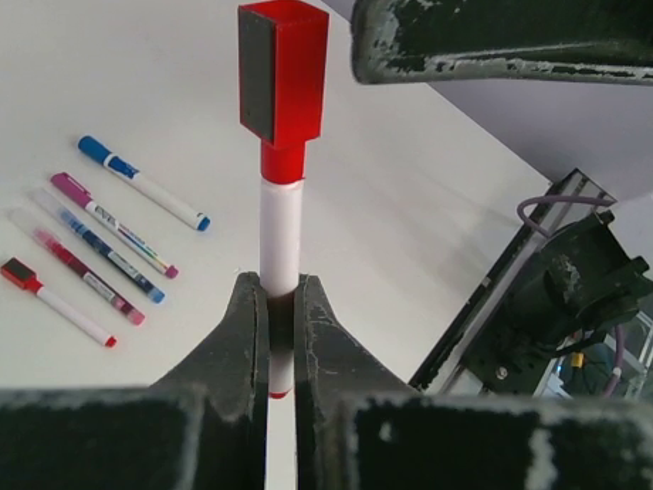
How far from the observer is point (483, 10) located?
82 millimetres

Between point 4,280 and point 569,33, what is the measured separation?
0.43 m

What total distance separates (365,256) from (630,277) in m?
0.23

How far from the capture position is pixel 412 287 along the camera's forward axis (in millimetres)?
563

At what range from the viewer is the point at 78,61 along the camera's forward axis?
0.56 meters

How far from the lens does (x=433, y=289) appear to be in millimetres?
573

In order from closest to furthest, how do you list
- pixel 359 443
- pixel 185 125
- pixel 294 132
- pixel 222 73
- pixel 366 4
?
pixel 359 443 → pixel 366 4 → pixel 294 132 → pixel 185 125 → pixel 222 73

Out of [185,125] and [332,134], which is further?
[332,134]

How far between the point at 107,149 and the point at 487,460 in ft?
1.71

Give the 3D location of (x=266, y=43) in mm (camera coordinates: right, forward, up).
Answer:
(-10, 87, 32)

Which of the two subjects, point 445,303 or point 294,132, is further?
point 445,303

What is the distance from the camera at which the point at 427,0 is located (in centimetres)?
7.5

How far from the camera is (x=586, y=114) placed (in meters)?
0.75

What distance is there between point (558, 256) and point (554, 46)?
437 mm

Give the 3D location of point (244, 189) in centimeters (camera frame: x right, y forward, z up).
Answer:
(-8.2, 54.9, 5.6)

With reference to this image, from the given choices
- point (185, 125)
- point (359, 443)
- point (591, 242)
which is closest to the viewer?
point (359, 443)

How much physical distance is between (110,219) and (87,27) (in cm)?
27.0

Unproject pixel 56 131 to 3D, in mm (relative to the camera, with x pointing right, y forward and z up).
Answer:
(-256, 499, 107)

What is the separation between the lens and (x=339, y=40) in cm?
76.6

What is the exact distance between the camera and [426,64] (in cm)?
8.1

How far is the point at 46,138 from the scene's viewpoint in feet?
1.61

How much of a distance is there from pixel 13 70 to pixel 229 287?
31.3 cm

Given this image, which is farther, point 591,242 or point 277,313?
point 591,242
